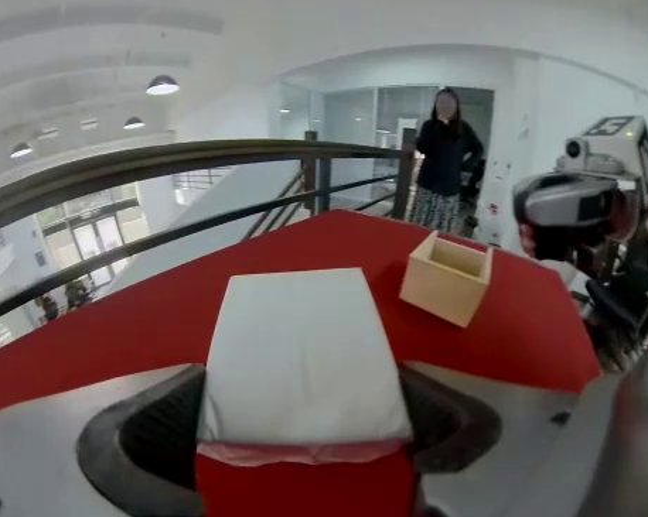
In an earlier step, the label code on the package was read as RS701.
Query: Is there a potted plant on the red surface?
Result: No, there isn't one.
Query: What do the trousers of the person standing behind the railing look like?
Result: They have a mottled black-and-white pattern.
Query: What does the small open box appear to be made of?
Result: It appears to be made of light-coloured wood.
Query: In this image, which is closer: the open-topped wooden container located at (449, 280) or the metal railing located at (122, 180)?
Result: the open-topped wooden container
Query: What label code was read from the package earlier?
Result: The label code read earlier was RS701.
